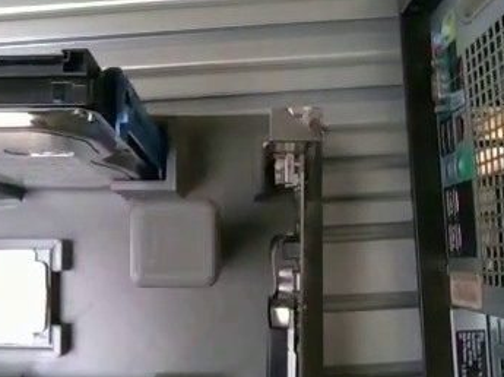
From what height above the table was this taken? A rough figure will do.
Roughly 330 millimetres
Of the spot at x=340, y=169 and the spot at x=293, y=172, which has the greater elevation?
The spot at x=293, y=172
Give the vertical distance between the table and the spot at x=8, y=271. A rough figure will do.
Roughly 20 millimetres
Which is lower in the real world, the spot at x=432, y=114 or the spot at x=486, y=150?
The spot at x=432, y=114
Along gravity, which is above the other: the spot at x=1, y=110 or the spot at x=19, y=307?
The spot at x=1, y=110
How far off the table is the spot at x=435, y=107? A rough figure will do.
Roughly 21 millimetres
